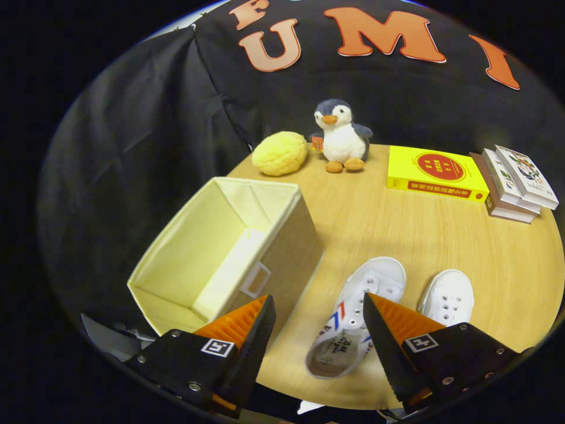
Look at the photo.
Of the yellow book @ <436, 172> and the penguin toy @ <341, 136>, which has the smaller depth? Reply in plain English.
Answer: The nearer one is the yellow book.
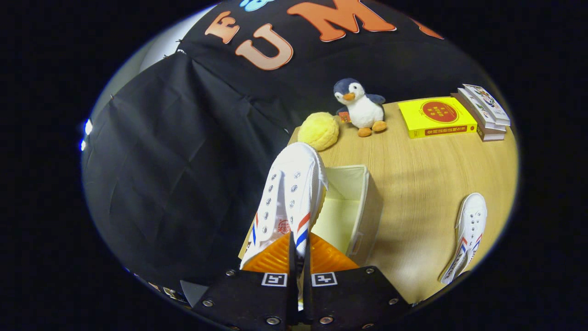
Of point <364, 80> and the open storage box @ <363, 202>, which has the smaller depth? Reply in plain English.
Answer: The nearer one is the open storage box @ <363, 202>.
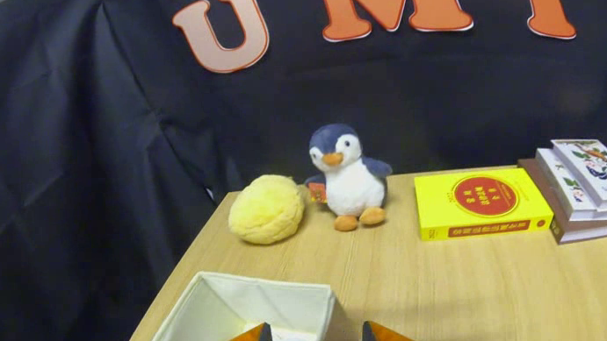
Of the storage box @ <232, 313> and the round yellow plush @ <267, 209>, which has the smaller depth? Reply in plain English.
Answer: The nearer one is the storage box.
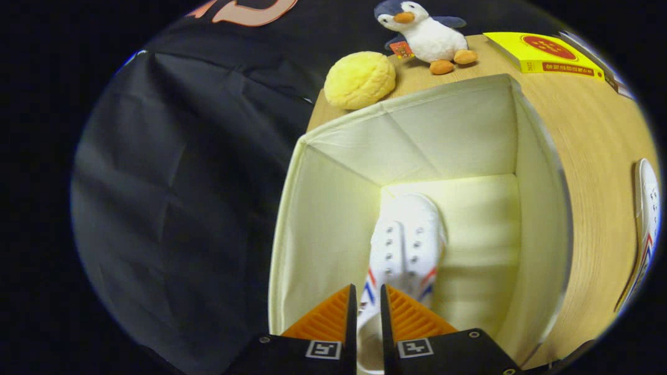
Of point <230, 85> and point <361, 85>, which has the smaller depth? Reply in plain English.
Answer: The nearer one is point <361, 85>.
